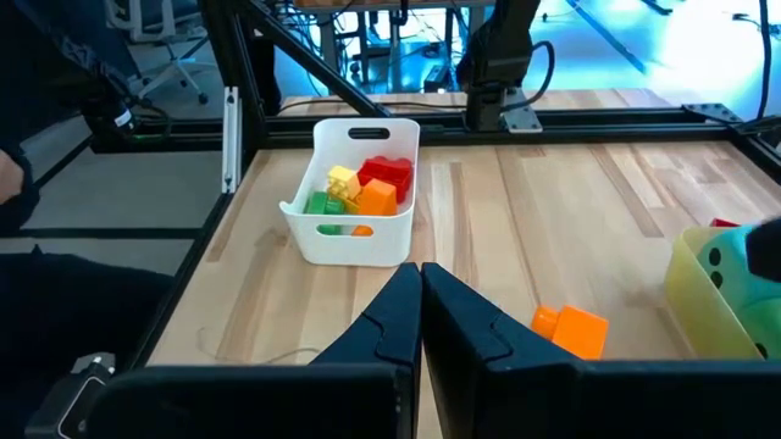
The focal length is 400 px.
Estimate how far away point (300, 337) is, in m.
0.378
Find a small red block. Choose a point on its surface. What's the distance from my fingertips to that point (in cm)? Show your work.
Where the fingertips would meet: at (425, 284), depth: about 10.9 cm
Small red block: at (392, 171), depth: about 50.6 cm
Ahead = object depth - fingertip depth = 50.6 - 10.9 = 39.7 cm
Right of the fingertips: about -0.3 cm
Down from the fingertips: about -7.7 cm
Distance = sqrt(ahead^2 + right^2 + down^2) = sqrt(39.7^2 + (-0.3)^2 + (-7.7)^2) = 40.4 cm
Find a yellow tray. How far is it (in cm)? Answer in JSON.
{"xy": [720, 340], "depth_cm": 31.5}
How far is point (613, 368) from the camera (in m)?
0.036
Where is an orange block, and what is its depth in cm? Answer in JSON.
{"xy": [574, 328], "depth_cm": 33.6}
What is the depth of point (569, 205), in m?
0.500
